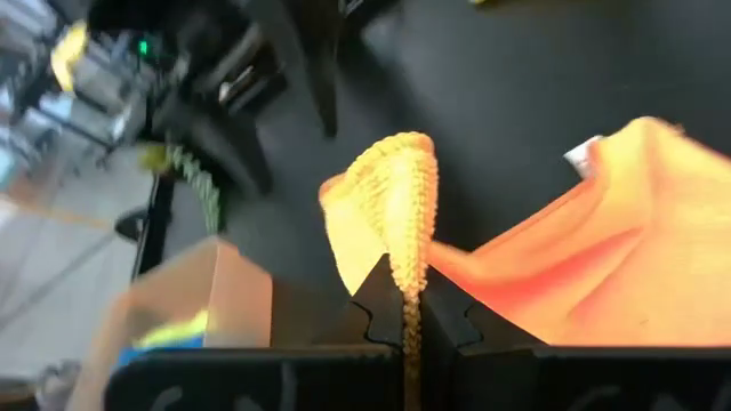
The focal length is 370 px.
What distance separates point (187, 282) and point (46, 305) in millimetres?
3981

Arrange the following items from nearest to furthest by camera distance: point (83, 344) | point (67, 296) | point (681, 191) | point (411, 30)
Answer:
point (681, 191) → point (411, 30) → point (83, 344) → point (67, 296)

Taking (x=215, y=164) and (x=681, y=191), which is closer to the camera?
(x=681, y=191)

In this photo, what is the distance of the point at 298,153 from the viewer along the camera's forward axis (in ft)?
1.393

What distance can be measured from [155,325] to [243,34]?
330 mm

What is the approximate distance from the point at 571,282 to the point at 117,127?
16.544ft

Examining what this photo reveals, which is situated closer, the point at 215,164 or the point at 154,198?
the point at 215,164

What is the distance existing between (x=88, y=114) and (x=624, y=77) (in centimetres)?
516.7

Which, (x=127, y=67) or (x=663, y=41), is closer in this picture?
(x=663, y=41)

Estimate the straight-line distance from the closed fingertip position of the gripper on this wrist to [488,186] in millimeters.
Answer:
174

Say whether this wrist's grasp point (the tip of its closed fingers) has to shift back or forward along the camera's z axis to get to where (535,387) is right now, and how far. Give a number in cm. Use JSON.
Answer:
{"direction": "back", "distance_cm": 7.3}

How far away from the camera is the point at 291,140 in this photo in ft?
1.464

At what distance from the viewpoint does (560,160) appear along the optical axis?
0.241 meters

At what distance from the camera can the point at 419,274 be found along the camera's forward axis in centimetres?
8.8

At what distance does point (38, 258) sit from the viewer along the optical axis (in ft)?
13.054

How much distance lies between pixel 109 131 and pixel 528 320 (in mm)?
5054

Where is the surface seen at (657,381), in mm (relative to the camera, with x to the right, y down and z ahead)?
(28, 17, 36)

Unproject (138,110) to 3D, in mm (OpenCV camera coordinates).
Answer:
(-147, -63, 235)

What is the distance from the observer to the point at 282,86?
1.731 feet

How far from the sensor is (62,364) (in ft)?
7.743

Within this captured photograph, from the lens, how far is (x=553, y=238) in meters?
0.214

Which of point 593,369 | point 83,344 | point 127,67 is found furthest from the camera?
point 127,67

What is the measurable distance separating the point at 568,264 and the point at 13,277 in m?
5.632

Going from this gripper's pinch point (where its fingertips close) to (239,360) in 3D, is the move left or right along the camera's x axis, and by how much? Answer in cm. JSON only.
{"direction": "left", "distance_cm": 2.2}

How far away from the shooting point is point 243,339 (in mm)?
288

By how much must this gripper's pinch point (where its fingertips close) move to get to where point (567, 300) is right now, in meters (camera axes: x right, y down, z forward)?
(0.097, 0.030, 0.087)

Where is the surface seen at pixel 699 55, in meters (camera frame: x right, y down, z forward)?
(0.199, -0.092, 0.220)
